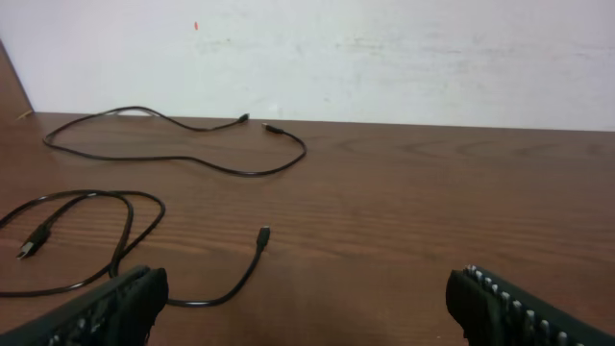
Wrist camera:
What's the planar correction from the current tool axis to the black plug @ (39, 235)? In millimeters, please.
Go 285 mm to the left and 131 mm down.
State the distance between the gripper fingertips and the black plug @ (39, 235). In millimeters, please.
Distance is 369 mm.
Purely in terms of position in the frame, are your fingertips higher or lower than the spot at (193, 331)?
In the frame, the fingertips appear higher than the spot at (193, 331).
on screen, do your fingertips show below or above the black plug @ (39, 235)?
The fingertips appear below the black plug @ (39, 235) in the image.
